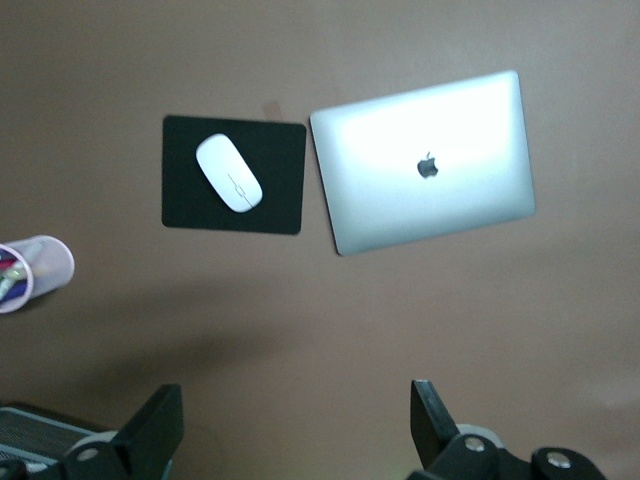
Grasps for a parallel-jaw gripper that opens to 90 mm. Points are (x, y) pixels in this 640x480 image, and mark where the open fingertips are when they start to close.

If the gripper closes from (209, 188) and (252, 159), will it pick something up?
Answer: Yes

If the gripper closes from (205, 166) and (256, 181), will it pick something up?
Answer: No

